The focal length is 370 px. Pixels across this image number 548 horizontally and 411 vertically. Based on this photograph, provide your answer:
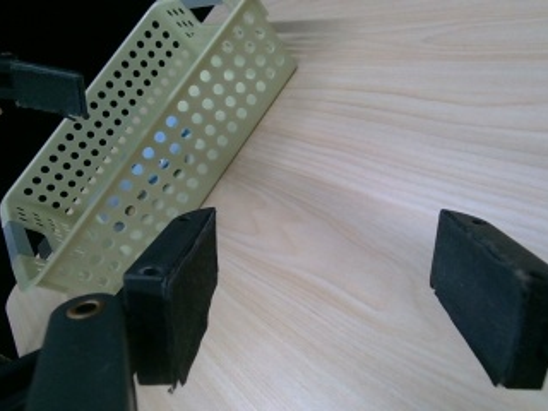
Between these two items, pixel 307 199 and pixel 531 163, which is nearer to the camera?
pixel 531 163

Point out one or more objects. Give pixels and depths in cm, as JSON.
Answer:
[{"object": "basket", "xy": [141, 146], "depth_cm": 28.1}]

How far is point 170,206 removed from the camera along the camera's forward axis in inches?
12.44

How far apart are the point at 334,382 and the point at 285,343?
4.0 cm

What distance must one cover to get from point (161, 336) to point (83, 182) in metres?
0.44

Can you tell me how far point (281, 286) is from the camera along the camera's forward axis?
243 millimetres

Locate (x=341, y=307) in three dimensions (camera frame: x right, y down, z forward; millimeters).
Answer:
(39, 58, 211)

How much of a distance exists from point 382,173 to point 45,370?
0.21m

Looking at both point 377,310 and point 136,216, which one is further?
point 136,216

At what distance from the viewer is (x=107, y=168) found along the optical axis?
1.518ft

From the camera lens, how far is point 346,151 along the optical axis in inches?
10.37

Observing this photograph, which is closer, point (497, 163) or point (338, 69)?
point (497, 163)

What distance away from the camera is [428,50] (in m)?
0.26

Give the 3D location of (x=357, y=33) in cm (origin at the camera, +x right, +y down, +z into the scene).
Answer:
(7.3, -15.0, 32.1)

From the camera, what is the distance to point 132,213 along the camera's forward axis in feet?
0.98

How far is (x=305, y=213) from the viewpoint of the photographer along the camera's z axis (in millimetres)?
260

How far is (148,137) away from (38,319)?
27.8cm

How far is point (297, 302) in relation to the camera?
0.755ft
